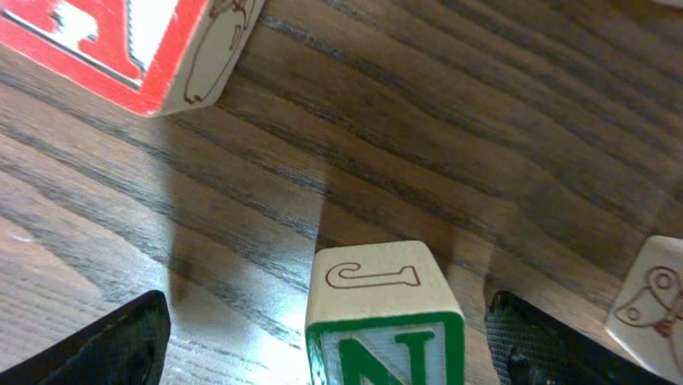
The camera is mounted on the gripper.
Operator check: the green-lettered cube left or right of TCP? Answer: right
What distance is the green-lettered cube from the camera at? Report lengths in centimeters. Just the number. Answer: 7
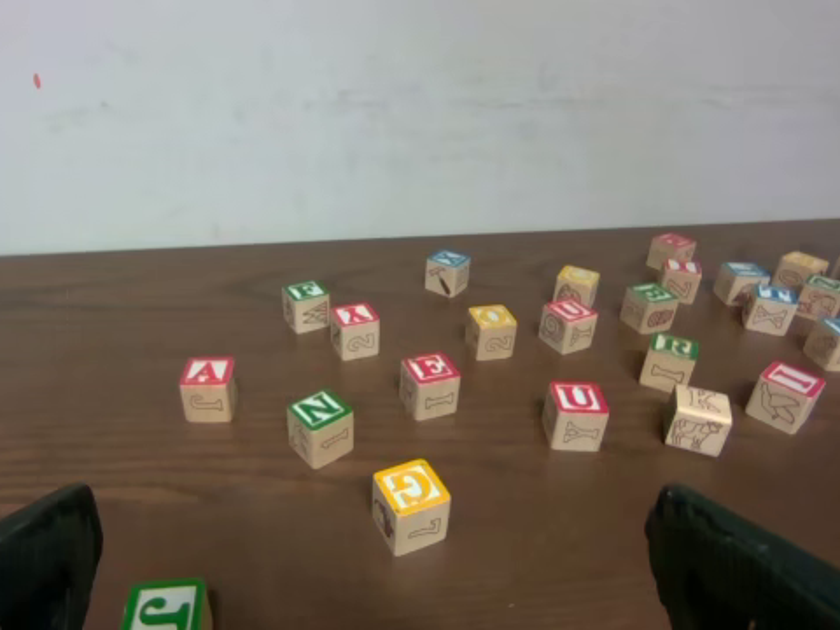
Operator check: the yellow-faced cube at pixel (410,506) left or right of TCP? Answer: right
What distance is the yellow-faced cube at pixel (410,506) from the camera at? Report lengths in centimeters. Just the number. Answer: 27
